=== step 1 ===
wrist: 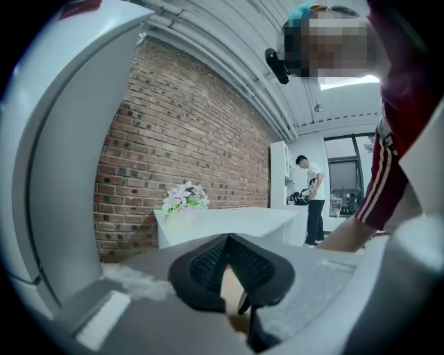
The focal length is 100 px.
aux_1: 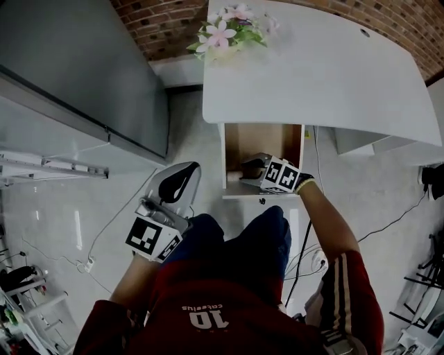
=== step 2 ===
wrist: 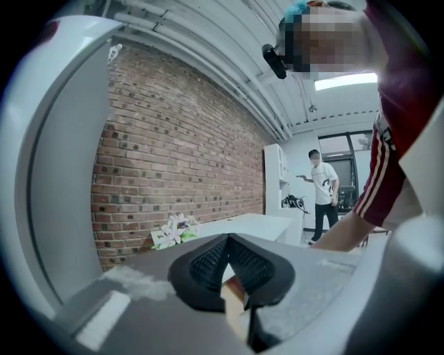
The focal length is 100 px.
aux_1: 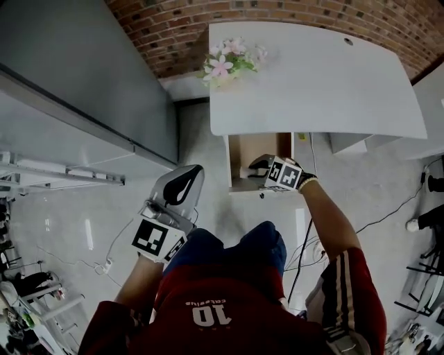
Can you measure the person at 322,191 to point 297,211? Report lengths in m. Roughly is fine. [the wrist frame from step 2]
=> 0.5m
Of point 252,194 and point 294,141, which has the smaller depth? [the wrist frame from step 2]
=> point 252,194
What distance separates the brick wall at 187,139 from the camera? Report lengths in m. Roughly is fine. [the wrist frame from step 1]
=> 0.8m
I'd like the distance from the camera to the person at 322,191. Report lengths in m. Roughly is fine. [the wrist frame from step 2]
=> 1.2m
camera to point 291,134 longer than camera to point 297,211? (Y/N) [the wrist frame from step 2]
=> Y
